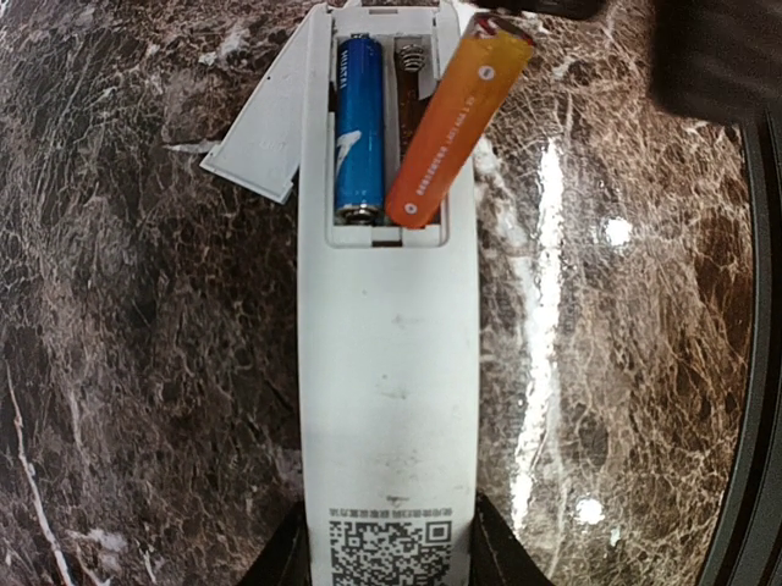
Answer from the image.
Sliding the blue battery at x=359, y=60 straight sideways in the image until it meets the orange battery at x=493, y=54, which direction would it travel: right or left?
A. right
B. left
A
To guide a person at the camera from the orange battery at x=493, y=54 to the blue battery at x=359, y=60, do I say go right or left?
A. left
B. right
A
